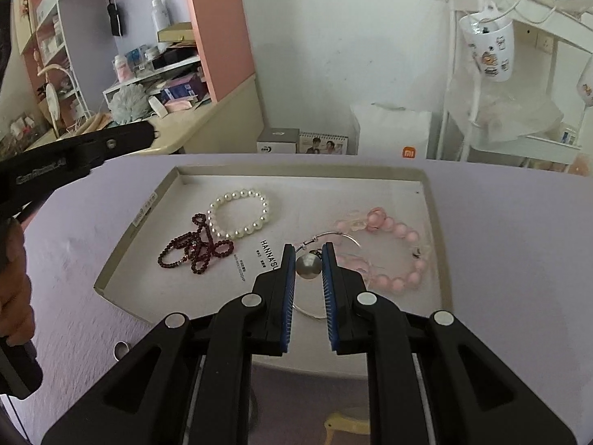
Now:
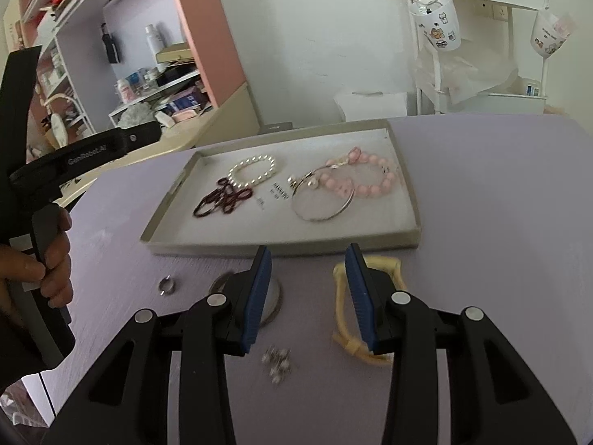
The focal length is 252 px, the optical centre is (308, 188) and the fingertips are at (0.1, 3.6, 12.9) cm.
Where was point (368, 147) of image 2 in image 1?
[395, 207]
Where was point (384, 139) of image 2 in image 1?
[416, 195]
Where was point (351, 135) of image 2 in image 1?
[373, 183]
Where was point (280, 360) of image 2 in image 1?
out of view
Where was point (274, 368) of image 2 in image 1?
out of view
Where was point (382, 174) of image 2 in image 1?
[410, 259]
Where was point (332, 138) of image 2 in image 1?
[348, 183]
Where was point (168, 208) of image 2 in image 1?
[130, 245]
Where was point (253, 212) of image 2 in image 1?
[231, 281]
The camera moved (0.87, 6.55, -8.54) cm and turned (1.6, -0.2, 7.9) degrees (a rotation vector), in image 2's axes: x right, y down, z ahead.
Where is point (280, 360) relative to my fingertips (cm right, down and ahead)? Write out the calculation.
Same point in image 1: out of view, so can't triangulate
Estimated depth ~ 15.0 cm
Right of the camera ~ -2.0 cm
Down from the camera ~ 12.4 cm
Offset = (right, down, depth) - fingertips = (-2.0, 12.4, 15.0) - (0.1, 3.6, 12.9) = (-2.1, 8.8, 2.1) cm
Would closing now pinch that exact spot? no
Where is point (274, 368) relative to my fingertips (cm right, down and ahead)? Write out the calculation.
Same point in image 1: out of view, so can't triangulate
Estimated depth ~ 14.7 cm
Right of the camera ~ -2.5 cm
Down from the camera ~ 13.1 cm
Offset = (right, down, depth) - fingertips = (-2.5, 13.1, 14.7) - (0.1, 3.6, 12.9) = (-2.6, 9.5, 1.8) cm
Would closing now pinch that exact spot? no
